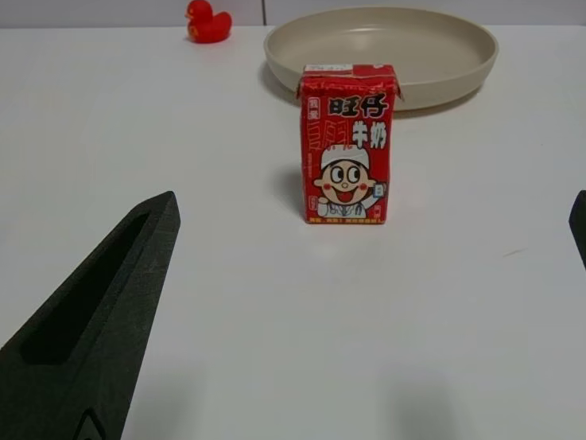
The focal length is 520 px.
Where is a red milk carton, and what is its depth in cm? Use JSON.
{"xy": [347, 92], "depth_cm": 26.5}
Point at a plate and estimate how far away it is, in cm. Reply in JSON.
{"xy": [439, 48], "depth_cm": 53.2}
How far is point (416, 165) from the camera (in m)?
0.372
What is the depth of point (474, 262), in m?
0.291
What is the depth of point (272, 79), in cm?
49.4
